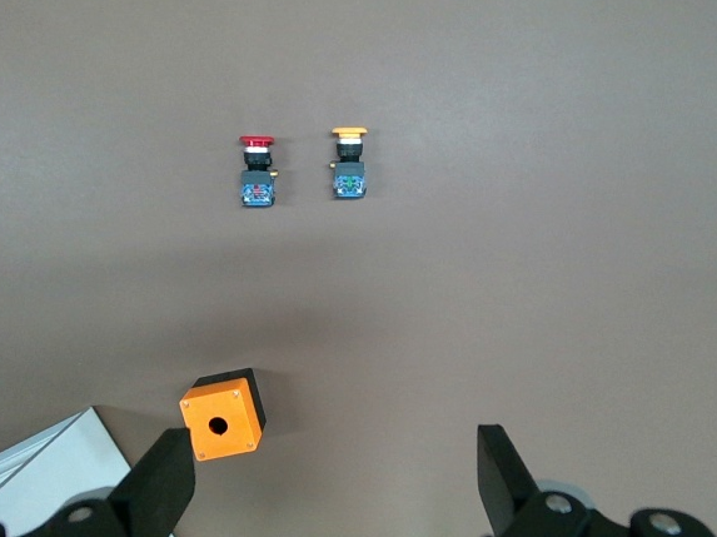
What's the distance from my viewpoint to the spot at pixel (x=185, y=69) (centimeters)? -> 54.0 centimeters
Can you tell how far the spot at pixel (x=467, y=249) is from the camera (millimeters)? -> 576 millimeters
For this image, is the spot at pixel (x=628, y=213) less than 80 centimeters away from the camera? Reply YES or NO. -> YES
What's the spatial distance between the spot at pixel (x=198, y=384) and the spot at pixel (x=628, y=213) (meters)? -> 0.555 meters
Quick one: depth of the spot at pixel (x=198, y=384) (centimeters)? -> 59.0 centimeters
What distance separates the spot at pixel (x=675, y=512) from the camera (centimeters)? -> 9.8 centimeters
